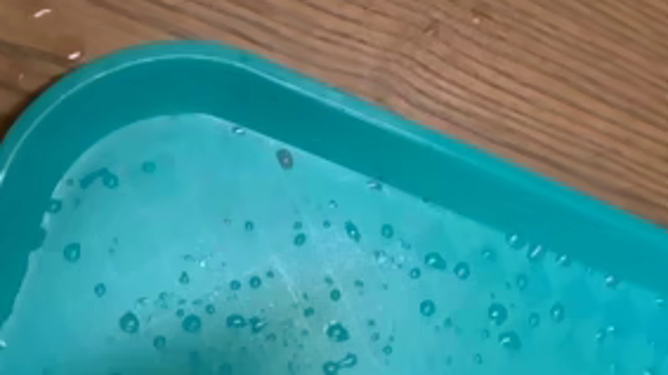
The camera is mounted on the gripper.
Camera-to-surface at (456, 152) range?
8.3 inches, roughly.
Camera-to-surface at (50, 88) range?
7.1 inches, roughly.
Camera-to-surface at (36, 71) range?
7.5 inches, roughly.
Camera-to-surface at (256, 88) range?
7.8 inches, roughly.
